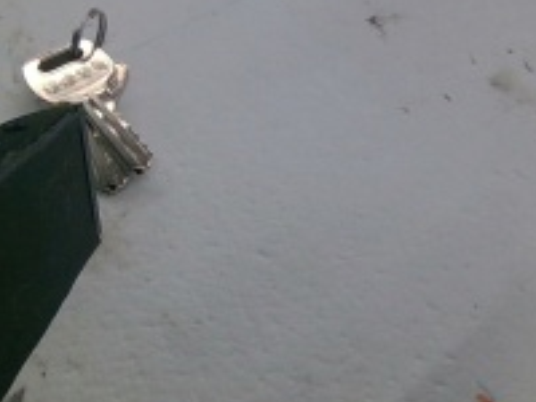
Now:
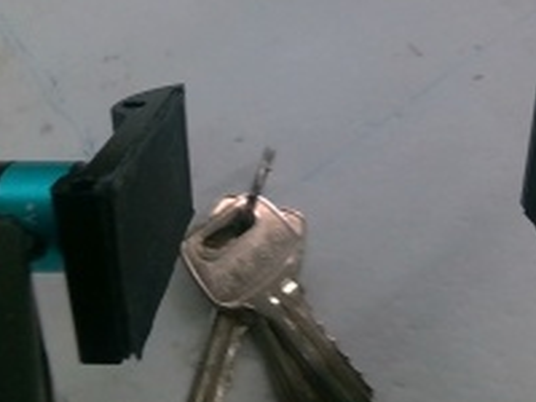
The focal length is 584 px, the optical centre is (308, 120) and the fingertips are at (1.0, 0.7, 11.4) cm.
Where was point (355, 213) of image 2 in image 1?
[168, 67]
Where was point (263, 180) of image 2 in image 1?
[102, 45]
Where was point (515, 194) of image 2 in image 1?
[296, 62]
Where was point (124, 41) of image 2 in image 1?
out of view
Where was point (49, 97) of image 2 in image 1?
out of view
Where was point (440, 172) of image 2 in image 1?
[240, 46]
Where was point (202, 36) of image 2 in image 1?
out of view
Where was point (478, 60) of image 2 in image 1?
out of view
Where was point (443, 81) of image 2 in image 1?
out of view
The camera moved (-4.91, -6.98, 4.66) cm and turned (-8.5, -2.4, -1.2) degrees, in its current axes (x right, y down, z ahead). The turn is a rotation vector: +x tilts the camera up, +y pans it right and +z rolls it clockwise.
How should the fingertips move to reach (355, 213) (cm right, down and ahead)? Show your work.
In image 1: (168, 67)
Lens distortion: small
With the camera's turn undone = (168, 67) rotated by (8.5, 2.4, 1.2) degrees = (193, -24)
Parallax in y = -24 - 213 = -237 px
Pixels from centre = -24 - 120 = -144 px
Depth = (focal length * move down - pixels from centre * move ahead) / parallax = (584 * (-6.98) - (-144) * 4.66) / (-237) = (-4076.32 - (-671.04)) / (-237) = -3405.28 / (-237) = 14.4 cm
Right of the camera = (x - centre x) * depth / focal length = (355 - 308) * 14.4 / 584 = 1.2 cm
Down from the camera = (y - centre y) * depth / focal length = (213 - 120) * 14.4 / 584 = 2.3 cm
From the fingertips = (right, down, depth) - fingertips = (1.2, 2.3, 14.4) - (1.0, 0.7, 11.4) = (0.2, 1.6, 3.0) cm
Is that point where the fingertips would close? no
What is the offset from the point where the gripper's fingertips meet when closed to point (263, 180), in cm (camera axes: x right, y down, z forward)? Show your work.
In image 1: (102, 45)
Lens distortion: small
With the camera's turn undone = (102, 45) rotated by (8.5, 2.4, 1.2) degrees = (126, -48)
Parallax in y = -48 - 180 = -228 px
Pixels from centre = -48 - 120 = -168 px
Depth = (focal length * move down - pixels from centre * move ahead) / parallax = (584 * (-6.98) - (-168) * 4.66) / (-228) = (-4076.32 - (-782.88)) / (-228) = -3293.44 / (-228) = 14.4 cm
Right of the camera = (x - centre x) * depth / focal length = (263 - 308) * 14.4 / 584 = -1.1 cm
Down from the camera = (y - centre y) * depth / focal length = (180 - 120) * 14.4 / 584 = 1.5 cm
From the fingertips = (right, down, depth) - fingertips = (-1.1, 1.5, 14.4) - (1.0, 0.7, 11.4) = (-2.1, 0.8, 3.0) cm
Is that point where the fingertips would close? no
